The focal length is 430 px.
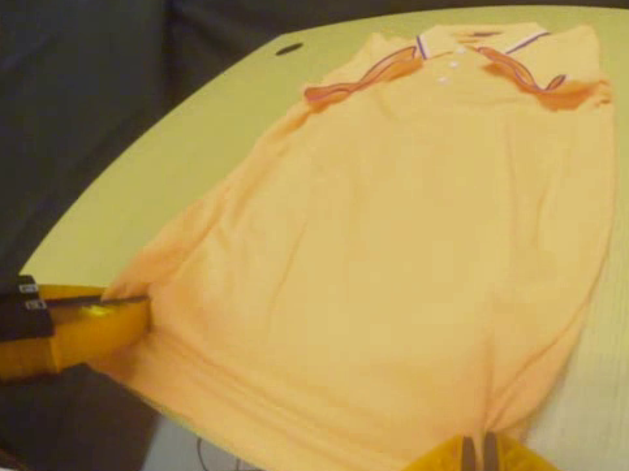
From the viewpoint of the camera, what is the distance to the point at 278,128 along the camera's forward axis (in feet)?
1.340

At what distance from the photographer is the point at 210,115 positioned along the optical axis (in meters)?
0.588

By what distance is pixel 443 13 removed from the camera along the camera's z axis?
1.998ft

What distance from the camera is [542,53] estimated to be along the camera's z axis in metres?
0.355

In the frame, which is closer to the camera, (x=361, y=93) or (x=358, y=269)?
(x=358, y=269)

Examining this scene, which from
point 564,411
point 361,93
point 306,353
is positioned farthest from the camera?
point 361,93

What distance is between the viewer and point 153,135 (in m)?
0.658

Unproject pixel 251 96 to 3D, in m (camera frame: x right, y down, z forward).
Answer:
(-0.105, -0.221, 0.571)

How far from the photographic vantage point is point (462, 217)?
237 mm

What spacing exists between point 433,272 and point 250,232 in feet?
0.478

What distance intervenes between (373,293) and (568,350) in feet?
0.359

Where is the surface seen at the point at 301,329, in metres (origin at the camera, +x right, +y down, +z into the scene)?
(-0.009, 0.058, 0.226)

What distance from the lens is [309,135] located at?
0.381 meters

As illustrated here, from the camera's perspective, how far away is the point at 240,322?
0.813 ft

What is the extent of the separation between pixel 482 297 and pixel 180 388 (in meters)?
0.187

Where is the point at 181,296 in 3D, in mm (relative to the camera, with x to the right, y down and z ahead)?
(-99, 45, 288)

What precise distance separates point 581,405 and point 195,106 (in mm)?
715

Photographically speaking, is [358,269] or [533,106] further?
[533,106]

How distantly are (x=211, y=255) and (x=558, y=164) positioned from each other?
0.839 feet

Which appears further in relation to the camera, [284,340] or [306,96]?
[306,96]

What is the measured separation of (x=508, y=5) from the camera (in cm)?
56.3

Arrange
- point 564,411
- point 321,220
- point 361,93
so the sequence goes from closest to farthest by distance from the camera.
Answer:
point 564,411 → point 321,220 → point 361,93

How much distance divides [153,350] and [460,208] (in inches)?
9.07
